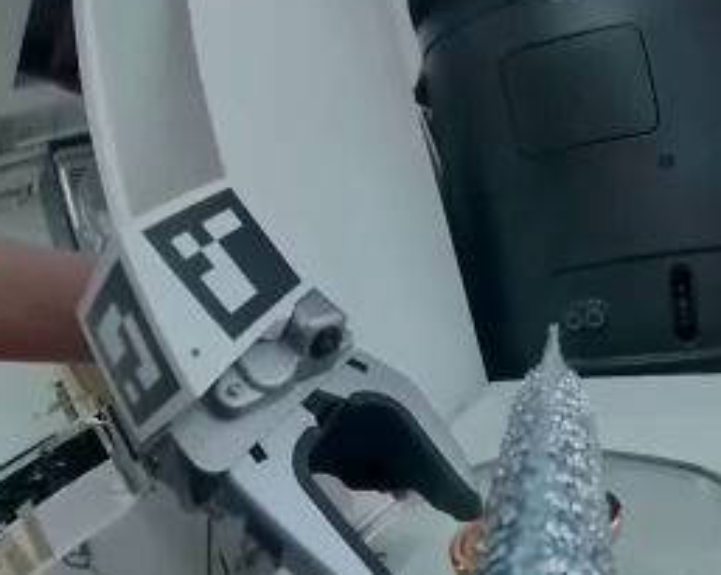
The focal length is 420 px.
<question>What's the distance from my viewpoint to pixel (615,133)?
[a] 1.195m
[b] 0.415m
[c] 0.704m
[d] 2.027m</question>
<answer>b</answer>
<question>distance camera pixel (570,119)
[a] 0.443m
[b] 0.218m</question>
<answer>a</answer>
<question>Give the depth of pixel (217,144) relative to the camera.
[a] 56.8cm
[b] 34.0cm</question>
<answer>b</answer>
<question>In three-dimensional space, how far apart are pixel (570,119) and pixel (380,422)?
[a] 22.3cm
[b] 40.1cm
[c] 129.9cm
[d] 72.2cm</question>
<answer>b</answer>
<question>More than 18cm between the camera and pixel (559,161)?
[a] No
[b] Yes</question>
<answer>b</answer>
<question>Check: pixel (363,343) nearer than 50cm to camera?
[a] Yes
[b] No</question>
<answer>a</answer>
